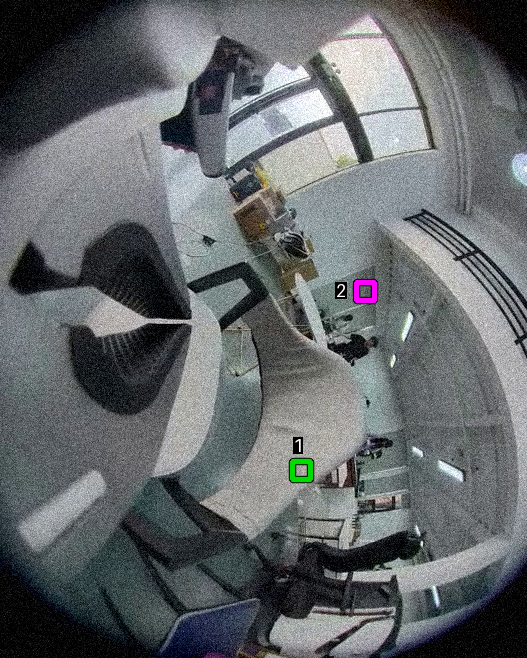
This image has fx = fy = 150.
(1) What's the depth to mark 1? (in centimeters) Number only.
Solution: 22.5
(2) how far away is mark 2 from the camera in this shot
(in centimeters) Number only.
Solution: 427.0
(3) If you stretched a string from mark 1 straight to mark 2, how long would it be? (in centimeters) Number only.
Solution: 517.1
